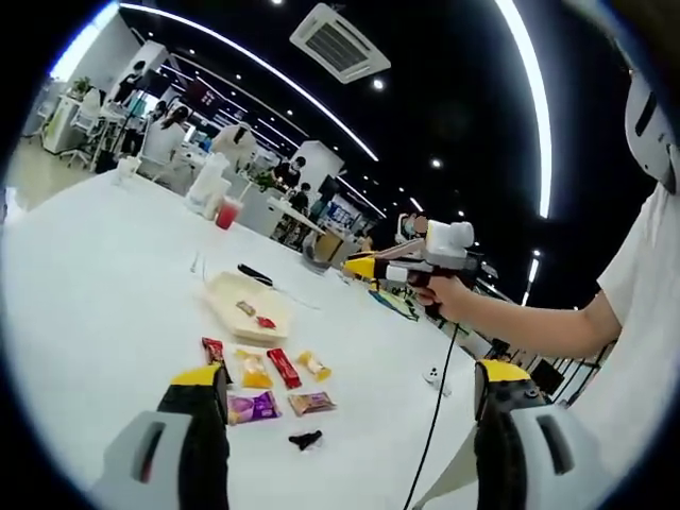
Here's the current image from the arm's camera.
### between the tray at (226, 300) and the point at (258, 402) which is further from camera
the tray at (226, 300)

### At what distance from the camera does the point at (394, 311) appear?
55.0 inches

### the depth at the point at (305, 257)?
43.2 inches

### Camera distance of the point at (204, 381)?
3.0 inches

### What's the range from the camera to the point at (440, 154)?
128.3 inches

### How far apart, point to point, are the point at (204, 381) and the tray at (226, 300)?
16.3 inches

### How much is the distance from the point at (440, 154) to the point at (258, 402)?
157.5 inches

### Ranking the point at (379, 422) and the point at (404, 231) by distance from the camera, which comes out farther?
the point at (404, 231)

